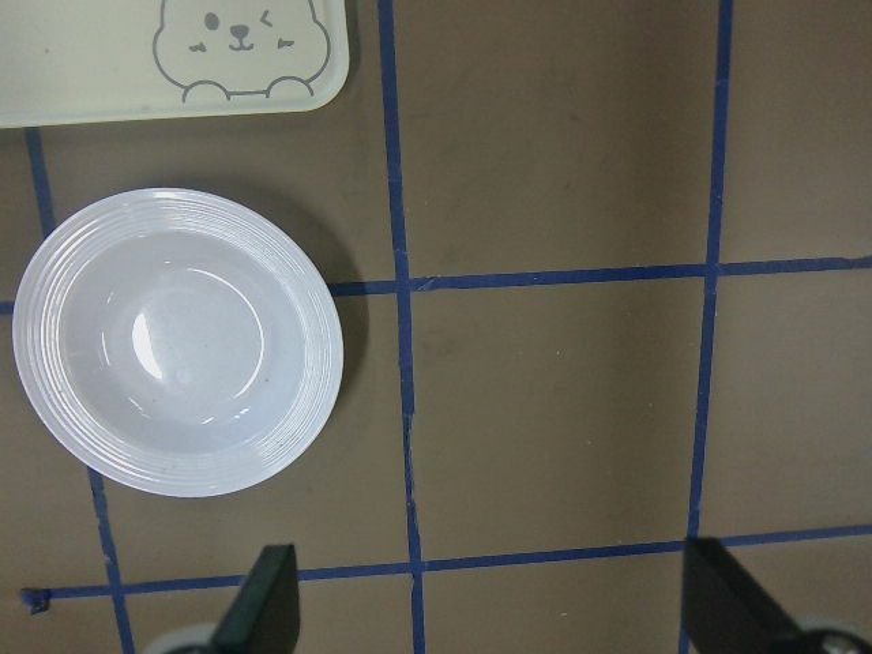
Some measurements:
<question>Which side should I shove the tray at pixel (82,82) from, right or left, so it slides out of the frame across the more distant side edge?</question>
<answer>left</answer>
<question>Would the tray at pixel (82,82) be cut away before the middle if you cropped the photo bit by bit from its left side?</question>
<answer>yes</answer>
